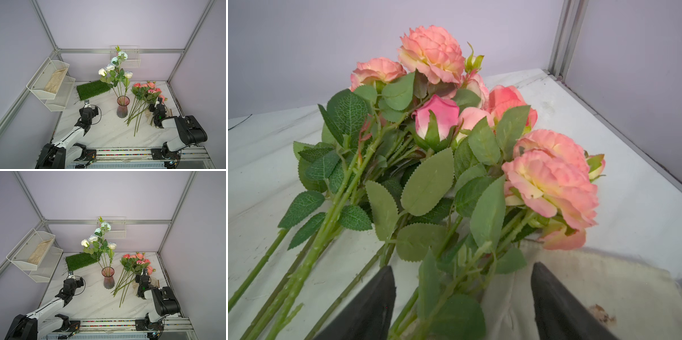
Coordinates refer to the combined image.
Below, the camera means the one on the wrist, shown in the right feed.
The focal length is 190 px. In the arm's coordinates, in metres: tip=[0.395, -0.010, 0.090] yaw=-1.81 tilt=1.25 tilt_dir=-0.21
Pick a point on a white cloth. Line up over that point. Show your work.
White cloth: at (574, 283)
Spot straight below the gripper: (464, 294)
Gap right in the picture ≈ 0.082 m
Gap up in the picture ≈ 0.014 m
Picture right, in the arm's axes = (cos(yaw), sin(yaw)) = (cos(-1.81), sin(-1.81)) = (-0.237, -0.972)
Picture up, in the arm's axes = (-sin(yaw), cos(yaw)) = (0.972, -0.237)
Move = gap right * picture right + gap up * picture up = 0.082 * (-0.237, -0.972) + 0.014 * (0.972, -0.237) = (-0.006, -0.083) m
Target = tip + move = (0.395, -0.010) + (-0.006, -0.083) = (0.389, -0.093) m
Distance to move = sqrt((-0.006)^2 + (-0.083)^2) = 0.083 m
Lined up to begin with (within 0.02 m)? 0.083 >= 0.02, so no
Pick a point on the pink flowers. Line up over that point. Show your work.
Pink flowers: at (550, 183)
Spot straight below the gripper: (464, 294)
Gap right in the picture ≈ 0.061 m
Gap up in the picture ≈ 0.055 m
Picture right, in the arm's axes = (cos(yaw), sin(yaw)) = (cos(-1.81), sin(-1.81)) = (-0.237, -0.972)
Picture up, in the arm's axes = (-sin(yaw), cos(yaw)) = (0.972, -0.237)
Move = gap right * picture right + gap up * picture up = 0.061 * (-0.237, -0.972) + 0.055 * (0.972, -0.237) = (0.039, -0.072) m
Target = tip + move = (0.395, -0.010) + (0.039, -0.072) = (0.434, -0.082) m
Distance to move = sqrt(0.039^2 + (-0.072)^2) = 0.082 m
Lined up to begin with (within 0.02 m)? 0.082 >= 0.02, so no
